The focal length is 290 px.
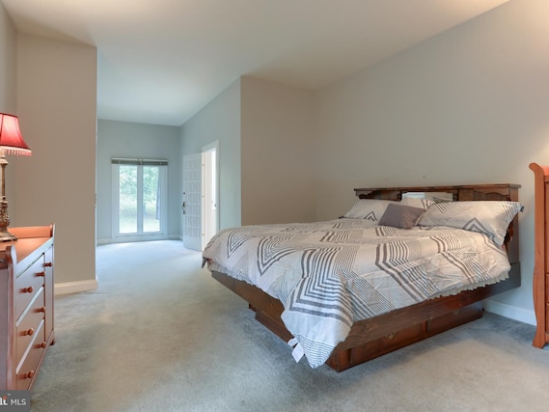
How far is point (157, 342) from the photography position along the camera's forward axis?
2.05m

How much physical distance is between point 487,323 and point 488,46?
2.45 meters

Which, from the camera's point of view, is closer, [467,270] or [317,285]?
[317,285]

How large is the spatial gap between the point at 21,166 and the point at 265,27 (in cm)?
286

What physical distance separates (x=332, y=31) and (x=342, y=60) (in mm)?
699

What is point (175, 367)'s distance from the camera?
1.75 m

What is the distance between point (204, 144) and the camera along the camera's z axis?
5.62 m

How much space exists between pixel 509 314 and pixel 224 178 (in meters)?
3.80

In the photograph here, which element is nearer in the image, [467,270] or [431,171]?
[467,270]

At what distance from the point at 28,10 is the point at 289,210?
3637mm

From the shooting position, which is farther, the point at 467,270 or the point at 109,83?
the point at 109,83

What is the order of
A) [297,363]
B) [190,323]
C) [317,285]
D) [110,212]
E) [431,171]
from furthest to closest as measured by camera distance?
1. [110,212]
2. [431,171]
3. [190,323]
4. [297,363]
5. [317,285]

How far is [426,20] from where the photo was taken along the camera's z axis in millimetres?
2854

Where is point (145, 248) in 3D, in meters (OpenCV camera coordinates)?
(-2.61, 0.86, 5.92)

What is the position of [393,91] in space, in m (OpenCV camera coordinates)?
(1.43, -1.39, 3.56)

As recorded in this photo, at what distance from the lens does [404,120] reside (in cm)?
343

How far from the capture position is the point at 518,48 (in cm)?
253

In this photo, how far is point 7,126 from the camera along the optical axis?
1793 millimetres

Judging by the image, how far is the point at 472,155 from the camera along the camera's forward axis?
9.25 feet

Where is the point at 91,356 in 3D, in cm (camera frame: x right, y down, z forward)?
(-116, 95, 186)

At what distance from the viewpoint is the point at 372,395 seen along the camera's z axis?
1505 millimetres

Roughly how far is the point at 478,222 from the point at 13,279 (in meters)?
2.87

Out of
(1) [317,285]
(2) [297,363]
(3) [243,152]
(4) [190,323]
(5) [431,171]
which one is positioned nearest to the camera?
(1) [317,285]
